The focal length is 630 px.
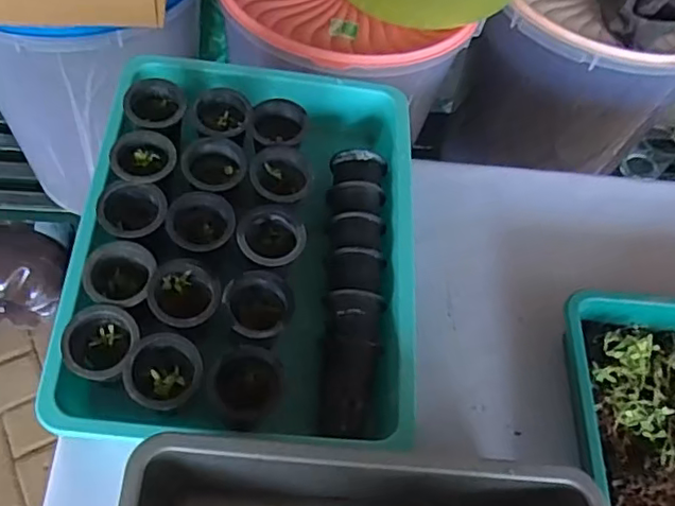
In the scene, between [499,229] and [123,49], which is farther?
[123,49]

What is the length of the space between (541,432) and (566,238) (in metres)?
0.19

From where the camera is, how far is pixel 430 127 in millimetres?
1198

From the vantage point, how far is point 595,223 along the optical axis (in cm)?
62.3

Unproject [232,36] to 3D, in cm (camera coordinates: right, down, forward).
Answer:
(-13.5, -27.9, 80.5)

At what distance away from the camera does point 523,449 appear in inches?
19.88

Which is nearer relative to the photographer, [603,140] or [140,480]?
[140,480]

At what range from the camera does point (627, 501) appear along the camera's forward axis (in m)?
0.48

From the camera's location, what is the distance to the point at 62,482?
44.6 centimetres

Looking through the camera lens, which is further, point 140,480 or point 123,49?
point 123,49

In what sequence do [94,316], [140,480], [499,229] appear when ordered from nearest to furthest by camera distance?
[140,480] → [94,316] → [499,229]

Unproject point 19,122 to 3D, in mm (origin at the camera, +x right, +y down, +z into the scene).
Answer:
(-449, -185, 861)

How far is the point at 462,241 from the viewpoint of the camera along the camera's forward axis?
0.58 m

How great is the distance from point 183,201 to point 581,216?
15.00 inches

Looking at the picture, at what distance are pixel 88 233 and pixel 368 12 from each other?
0.45 meters

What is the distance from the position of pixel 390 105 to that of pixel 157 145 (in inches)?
8.74

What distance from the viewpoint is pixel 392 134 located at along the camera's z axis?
23.36 inches

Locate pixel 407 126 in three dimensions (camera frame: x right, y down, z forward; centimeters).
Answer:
(6.3, -11.6, 58.3)

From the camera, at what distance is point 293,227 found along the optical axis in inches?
19.50

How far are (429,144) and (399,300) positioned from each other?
29.63 inches

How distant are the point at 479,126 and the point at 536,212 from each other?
1.613 feet

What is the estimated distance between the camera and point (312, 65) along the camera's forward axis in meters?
0.73

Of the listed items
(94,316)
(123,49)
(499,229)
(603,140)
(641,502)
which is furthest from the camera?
(603,140)
